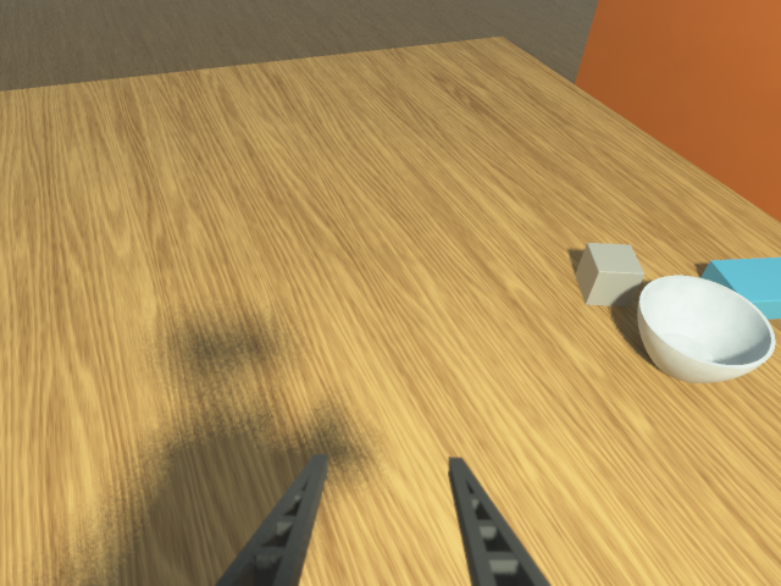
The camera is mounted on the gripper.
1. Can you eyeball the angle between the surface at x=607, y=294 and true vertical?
About 0 deg.
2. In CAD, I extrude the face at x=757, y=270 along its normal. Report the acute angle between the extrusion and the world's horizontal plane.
About 90 deg.
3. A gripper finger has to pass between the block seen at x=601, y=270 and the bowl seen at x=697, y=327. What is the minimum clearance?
About 1.6 cm.
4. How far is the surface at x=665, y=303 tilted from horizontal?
About 63 deg.
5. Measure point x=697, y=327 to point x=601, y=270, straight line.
About 10.3 cm.
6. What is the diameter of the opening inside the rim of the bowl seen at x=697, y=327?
About 10.2 cm.
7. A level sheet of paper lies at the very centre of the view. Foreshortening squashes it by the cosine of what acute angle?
About 47 deg.
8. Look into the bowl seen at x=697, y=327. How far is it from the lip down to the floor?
About 4.8 cm.
